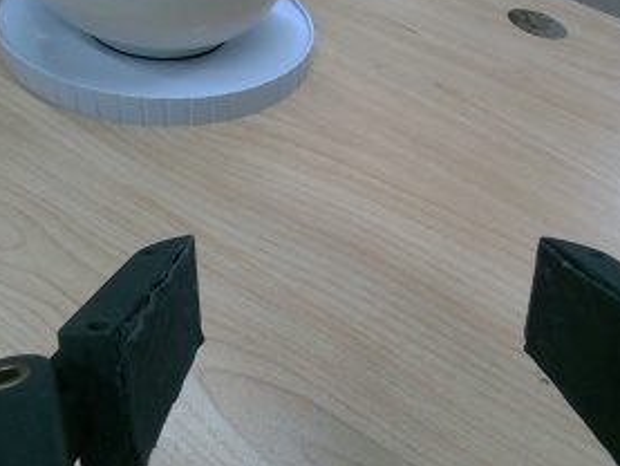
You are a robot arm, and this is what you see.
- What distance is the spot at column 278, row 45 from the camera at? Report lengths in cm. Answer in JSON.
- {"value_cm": 26.7}
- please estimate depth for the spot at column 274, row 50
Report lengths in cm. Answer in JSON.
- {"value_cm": 26.4}
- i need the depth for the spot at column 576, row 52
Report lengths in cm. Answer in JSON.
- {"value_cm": 35.3}
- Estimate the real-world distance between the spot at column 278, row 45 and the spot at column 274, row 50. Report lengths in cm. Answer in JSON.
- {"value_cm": 0.5}
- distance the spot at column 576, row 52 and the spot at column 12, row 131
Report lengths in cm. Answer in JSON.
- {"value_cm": 36.5}
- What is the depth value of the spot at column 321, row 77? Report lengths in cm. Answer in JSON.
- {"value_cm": 27.7}
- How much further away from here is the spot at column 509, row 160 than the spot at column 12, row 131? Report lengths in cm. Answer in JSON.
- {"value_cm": 4.0}
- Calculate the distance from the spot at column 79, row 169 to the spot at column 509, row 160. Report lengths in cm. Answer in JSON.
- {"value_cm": 20.4}
